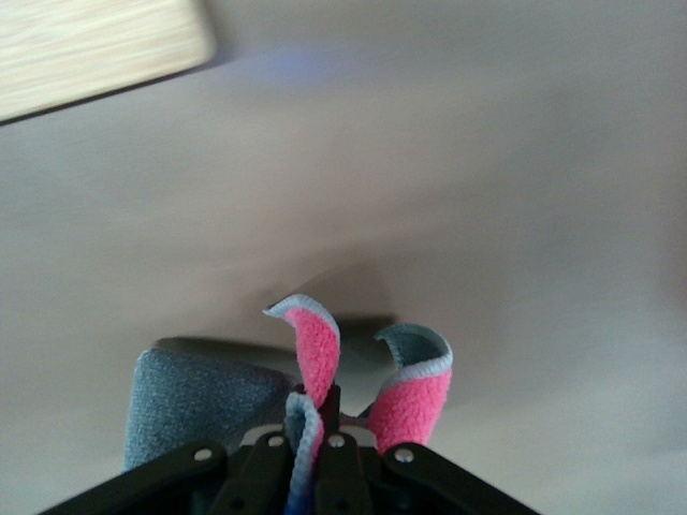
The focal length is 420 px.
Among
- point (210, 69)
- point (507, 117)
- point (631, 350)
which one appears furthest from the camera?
point (631, 350)

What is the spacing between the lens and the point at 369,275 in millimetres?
194

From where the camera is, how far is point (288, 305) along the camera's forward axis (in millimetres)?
178

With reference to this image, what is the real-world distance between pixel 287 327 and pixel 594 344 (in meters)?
0.173

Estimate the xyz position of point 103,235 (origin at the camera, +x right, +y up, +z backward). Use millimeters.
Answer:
(-100, 10, -170)

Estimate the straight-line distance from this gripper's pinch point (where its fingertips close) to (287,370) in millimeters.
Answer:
57

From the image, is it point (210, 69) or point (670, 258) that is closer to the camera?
point (210, 69)

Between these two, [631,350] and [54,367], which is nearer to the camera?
[54,367]

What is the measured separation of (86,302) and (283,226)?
0.314 feet

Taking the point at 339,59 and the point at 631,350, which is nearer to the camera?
the point at 339,59

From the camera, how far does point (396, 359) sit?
8.04 inches

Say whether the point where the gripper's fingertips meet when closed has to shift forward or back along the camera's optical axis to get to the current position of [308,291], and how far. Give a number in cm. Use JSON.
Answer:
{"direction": "forward", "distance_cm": 3.1}

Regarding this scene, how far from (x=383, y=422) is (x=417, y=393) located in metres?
0.016

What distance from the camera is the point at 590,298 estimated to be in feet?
0.712

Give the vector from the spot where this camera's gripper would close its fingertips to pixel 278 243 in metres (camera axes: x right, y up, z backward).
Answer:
(-0.019, 0.067, -0.017)

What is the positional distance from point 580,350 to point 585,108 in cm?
13.7

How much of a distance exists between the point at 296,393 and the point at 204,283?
72 mm

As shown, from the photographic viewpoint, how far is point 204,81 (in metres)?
0.146

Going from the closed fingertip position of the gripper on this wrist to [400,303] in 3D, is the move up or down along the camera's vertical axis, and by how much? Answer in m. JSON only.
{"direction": "up", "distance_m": 0.038}

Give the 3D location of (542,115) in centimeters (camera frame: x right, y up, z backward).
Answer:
(7.9, 5.8, -16.6)

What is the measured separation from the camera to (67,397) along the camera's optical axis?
21.0cm

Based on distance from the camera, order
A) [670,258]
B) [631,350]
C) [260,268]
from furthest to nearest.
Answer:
[631,350]
[670,258]
[260,268]

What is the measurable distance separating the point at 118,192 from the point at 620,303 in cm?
24.9

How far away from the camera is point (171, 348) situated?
20.2 centimetres

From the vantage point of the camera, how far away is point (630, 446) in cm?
28.9

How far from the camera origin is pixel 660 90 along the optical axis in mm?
166

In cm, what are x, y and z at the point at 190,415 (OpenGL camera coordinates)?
(-5.8, -5.9, -15.5)
